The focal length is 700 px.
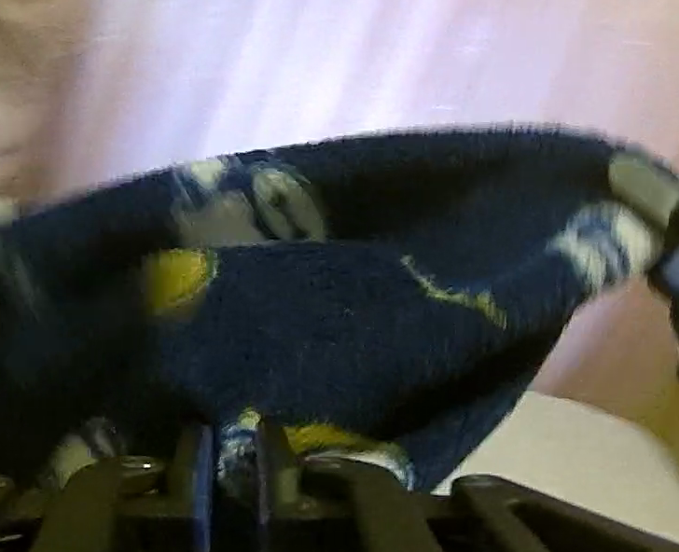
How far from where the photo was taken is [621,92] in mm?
1941

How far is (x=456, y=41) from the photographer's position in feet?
5.99

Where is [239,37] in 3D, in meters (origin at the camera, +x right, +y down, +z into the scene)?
(-0.256, -0.634, 1.751)

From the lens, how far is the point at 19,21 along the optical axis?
5.045ft

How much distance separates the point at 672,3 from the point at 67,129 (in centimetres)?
183.9

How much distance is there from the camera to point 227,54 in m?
1.76

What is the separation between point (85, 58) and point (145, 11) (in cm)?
20.6

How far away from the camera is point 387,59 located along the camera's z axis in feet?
6.00

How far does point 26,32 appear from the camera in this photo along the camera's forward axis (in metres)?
1.55

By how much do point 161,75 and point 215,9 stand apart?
0.758 ft

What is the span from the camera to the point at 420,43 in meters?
1.82

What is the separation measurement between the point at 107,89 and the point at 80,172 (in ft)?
0.81

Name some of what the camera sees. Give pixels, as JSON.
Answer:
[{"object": "navy fleece garment", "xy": [297, 310]}]

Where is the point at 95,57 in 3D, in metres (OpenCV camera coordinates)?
(-0.639, -0.587, 1.698)

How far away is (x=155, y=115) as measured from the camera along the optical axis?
179.3 cm
